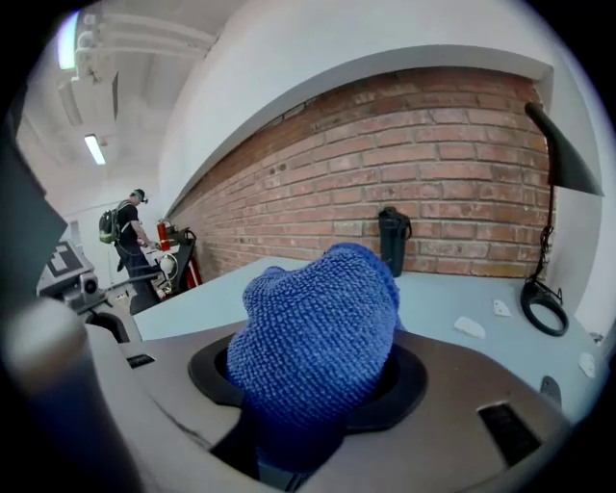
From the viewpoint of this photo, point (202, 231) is 1394 mm away.
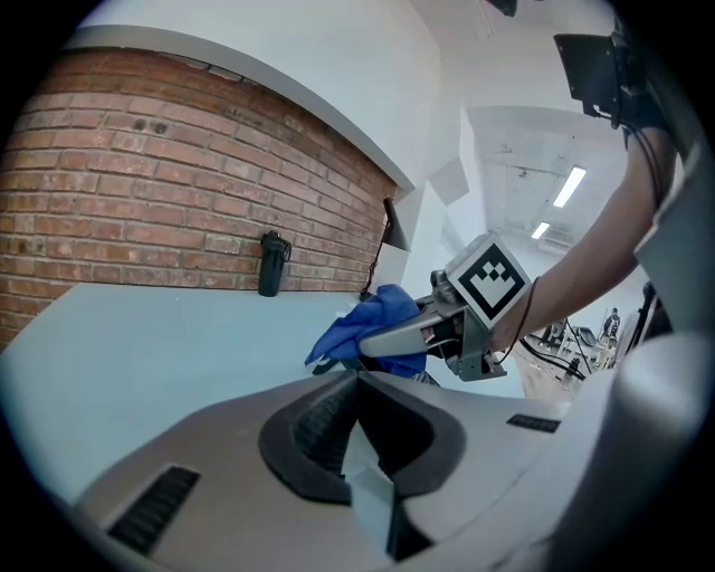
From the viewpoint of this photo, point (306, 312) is 501 mm away.
